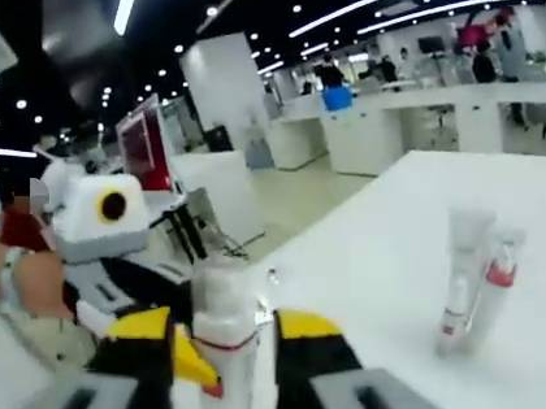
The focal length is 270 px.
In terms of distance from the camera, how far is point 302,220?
2.35m

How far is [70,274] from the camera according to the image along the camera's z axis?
147 millimetres

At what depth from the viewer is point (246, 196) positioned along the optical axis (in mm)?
2150

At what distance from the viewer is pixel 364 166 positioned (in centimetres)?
278.0

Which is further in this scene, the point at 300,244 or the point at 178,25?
the point at 178,25

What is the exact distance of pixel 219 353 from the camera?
0.11 m

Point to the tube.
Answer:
[460, 272]

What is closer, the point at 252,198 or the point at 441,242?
the point at 441,242

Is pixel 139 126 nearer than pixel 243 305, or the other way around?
pixel 243 305

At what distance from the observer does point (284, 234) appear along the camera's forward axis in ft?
7.29

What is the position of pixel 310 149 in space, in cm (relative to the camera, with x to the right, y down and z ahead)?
(55.1, -78.3, 389.0)

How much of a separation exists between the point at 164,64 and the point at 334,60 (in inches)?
140.16

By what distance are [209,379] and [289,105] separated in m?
3.79

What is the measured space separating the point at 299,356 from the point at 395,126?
9.379 feet

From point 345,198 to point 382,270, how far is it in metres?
2.11

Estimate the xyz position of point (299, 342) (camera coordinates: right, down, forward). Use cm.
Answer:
(1.1, 4.8, 8.7)

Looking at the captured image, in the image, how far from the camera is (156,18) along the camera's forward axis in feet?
9.48

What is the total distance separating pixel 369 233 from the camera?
592mm
